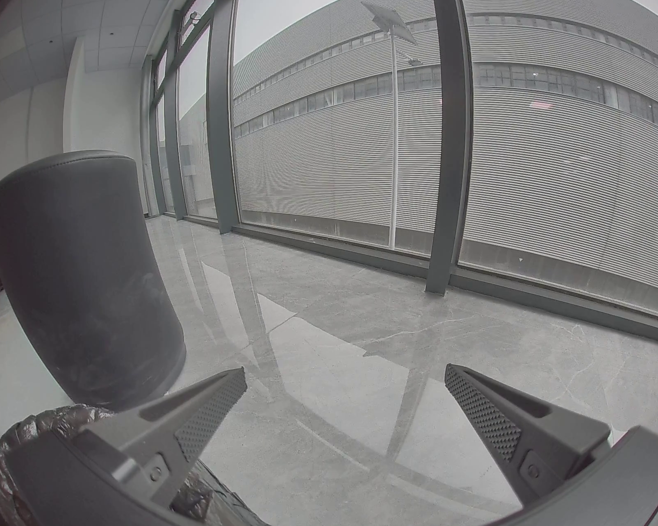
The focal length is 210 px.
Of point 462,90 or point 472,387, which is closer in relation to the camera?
point 472,387

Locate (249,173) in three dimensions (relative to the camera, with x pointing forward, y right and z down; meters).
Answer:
(1.218, -0.498, -0.551)

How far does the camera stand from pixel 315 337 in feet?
1.534

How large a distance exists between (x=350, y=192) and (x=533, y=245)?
0.669 meters

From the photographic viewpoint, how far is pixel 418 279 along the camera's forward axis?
67.5 cm

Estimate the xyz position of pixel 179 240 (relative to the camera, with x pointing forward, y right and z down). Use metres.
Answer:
(1.351, -1.075, -0.159)

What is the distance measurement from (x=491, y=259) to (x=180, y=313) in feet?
3.189

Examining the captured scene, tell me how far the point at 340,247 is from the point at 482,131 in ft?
2.138

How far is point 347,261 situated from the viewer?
0.850m

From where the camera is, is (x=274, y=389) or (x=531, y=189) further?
(x=531, y=189)

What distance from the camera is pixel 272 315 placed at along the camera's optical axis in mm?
551

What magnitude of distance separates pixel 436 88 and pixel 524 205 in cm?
43.7

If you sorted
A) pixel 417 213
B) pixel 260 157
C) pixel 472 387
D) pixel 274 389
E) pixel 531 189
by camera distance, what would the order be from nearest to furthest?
1. pixel 472 387
2. pixel 274 389
3. pixel 531 189
4. pixel 417 213
5. pixel 260 157

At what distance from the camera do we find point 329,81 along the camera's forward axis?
2.283 ft

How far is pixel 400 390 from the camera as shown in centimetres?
32.1

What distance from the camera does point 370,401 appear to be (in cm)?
31.0

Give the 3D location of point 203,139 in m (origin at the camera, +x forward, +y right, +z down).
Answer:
(1.439, -1.024, -0.990)

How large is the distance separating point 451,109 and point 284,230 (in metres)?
0.949

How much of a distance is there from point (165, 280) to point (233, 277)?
32.7 cm

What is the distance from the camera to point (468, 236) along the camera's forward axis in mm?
585

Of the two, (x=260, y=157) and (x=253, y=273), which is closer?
(x=253, y=273)

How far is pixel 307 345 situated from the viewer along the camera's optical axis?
44.3 centimetres

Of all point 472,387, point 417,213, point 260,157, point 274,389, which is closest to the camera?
point 472,387
